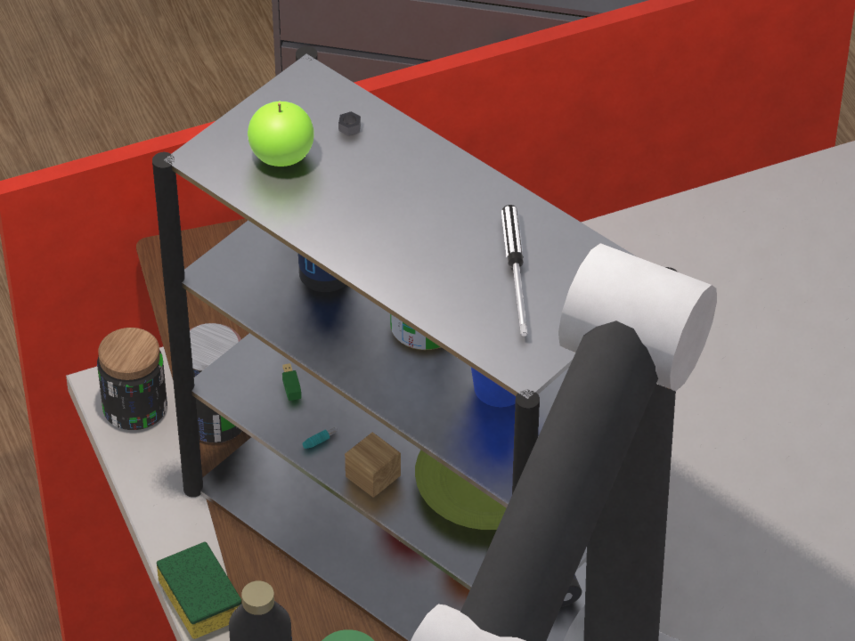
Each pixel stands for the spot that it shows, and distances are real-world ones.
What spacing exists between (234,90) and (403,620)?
1.924 metres

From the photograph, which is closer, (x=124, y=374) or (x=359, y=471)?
(x=359, y=471)

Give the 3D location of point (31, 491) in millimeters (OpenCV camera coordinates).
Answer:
(-558, 242, 4130)

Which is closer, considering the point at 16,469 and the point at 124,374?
the point at 124,374

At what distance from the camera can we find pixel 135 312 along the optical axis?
337.5 centimetres

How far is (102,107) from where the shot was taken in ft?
15.289

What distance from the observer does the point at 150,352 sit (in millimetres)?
3026

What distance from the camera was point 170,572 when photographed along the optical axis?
9.554ft

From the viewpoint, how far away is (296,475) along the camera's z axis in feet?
9.935

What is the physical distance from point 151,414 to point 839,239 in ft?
2.620

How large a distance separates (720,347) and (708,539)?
26.5 cm

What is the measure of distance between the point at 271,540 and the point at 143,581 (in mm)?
800

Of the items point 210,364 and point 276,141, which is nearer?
point 276,141

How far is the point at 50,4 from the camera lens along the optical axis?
4.825 meters

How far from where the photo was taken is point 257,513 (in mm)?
2995

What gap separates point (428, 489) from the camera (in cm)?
279.7

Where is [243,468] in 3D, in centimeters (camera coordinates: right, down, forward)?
(-19.1, 15.4, 303.5)
